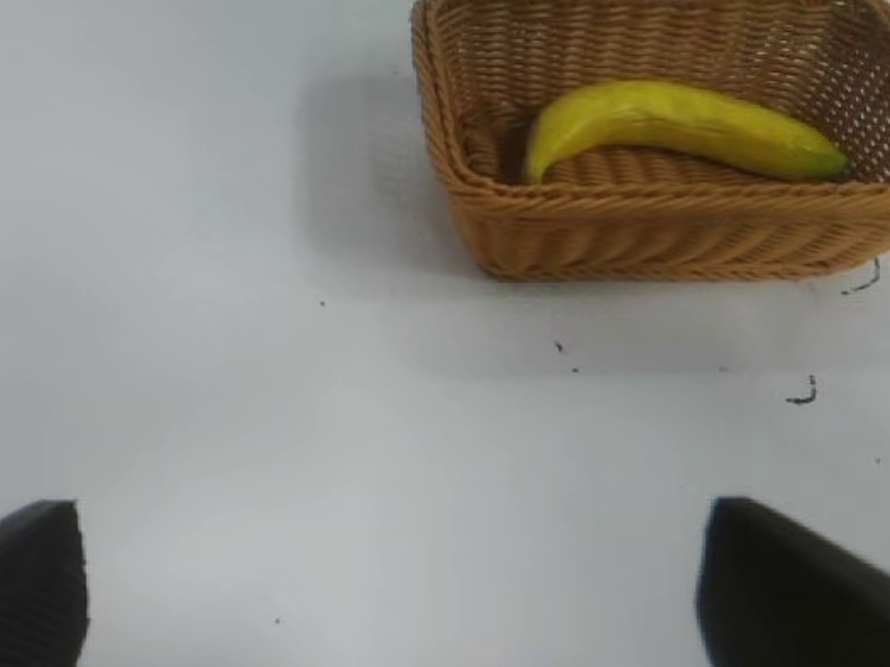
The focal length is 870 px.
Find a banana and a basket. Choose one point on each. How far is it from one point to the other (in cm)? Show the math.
Banana: pixel (716, 126), depth ≈ 41.2 cm
Basket: pixel (618, 214), depth ≈ 32.7 cm
Offset across the image ≈ 8.7 cm
Depth offset = 41.2 − 32.7 = 8.5 cm
Distance = √(offset across the image² + depth offset²) = √(8.7² + 8.5²) = 12.2 cm
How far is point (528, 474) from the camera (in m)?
0.335
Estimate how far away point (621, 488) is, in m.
0.333
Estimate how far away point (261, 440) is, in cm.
33.7
